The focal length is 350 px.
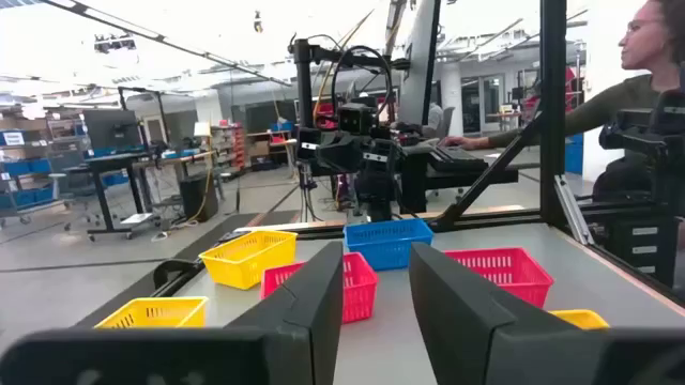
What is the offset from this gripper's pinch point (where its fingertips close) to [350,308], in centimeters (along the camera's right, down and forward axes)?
(-0.3, 13.9, 37.5)

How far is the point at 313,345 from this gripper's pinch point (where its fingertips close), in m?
0.054

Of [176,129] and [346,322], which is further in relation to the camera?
[176,129]

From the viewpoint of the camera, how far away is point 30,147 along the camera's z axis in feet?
13.613

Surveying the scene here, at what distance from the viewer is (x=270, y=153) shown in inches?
195.00

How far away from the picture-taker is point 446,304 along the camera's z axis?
76 mm

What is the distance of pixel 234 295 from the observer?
611 millimetres

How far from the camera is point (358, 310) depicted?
0.488 meters

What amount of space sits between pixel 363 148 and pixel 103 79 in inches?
195.93

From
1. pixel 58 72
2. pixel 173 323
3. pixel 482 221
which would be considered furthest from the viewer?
pixel 58 72

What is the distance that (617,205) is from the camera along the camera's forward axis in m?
0.746

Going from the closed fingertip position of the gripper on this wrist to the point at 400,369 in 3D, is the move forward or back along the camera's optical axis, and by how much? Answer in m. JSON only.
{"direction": "forward", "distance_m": 0.278}

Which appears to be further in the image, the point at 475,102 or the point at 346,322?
the point at 475,102

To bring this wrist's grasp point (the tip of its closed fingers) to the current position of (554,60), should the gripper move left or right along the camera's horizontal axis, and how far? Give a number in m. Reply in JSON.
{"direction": "right", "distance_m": 0.406}

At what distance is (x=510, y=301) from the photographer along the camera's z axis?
67 mm

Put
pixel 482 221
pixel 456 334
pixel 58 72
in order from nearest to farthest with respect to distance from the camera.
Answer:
pixel 456 334, pixel 482 221, pixel 58 72

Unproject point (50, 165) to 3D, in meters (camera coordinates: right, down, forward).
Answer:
(-3.622, -0.376, 4.212)

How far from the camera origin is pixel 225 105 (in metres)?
4.729

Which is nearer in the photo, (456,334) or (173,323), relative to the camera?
(456,334)

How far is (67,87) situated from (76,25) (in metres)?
0.731

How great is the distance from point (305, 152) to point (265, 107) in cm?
449.2

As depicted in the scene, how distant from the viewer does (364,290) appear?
48.1cm

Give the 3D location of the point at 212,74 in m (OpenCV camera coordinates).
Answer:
(-1.786, -1.629, 4.624)

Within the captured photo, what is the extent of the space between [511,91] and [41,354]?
15.231 feet

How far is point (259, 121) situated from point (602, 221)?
4597mm

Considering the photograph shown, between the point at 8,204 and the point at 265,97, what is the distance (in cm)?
338.3

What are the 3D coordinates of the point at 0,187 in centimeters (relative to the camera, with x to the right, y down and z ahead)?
(-411.6, -9.7, 409.9)
